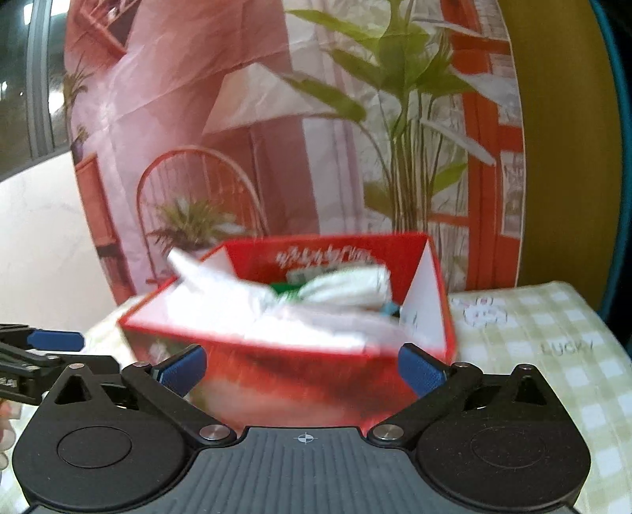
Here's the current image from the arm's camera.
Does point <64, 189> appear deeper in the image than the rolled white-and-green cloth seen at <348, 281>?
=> Yes
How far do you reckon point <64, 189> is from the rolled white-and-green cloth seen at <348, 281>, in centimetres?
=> 114.1 centimetres
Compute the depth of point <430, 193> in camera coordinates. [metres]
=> 0.446 metres
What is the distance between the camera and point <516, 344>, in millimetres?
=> 295 millimetres
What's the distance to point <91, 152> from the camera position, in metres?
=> 0.673 metres
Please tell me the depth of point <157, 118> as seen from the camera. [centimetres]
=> 56.1 centimetres
